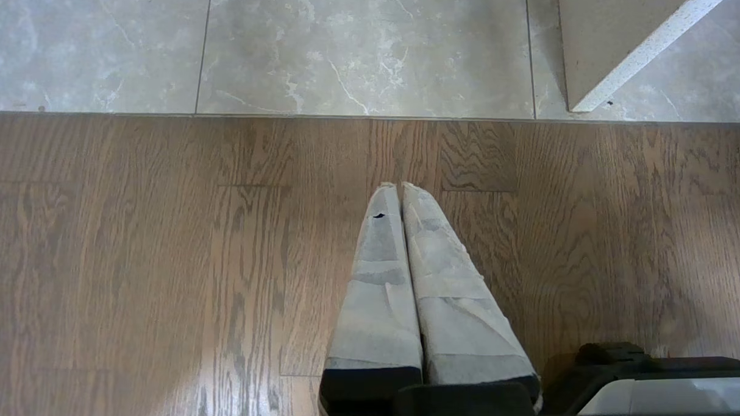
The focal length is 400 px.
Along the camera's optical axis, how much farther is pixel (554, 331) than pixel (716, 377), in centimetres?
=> Depth-wise, pixel (554, 331) exceeds pixel (716, 377) by 25.4 centimetres.
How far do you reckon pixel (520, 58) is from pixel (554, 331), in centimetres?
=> In the real scene, pixel (520, 58) and pixel (554, 331) are separated by 49.0 centimetres, point to point.
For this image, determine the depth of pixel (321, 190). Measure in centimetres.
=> The depth at pixel (321, 190) is 68.4 centimetres.
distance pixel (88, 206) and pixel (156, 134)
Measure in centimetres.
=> From pixel (88, 206) to pixel (156, 134) it is 17.0 centimetres.
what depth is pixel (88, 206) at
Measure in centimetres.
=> From the lens, pixel (88, 206) is about 67.4 centimetres away.
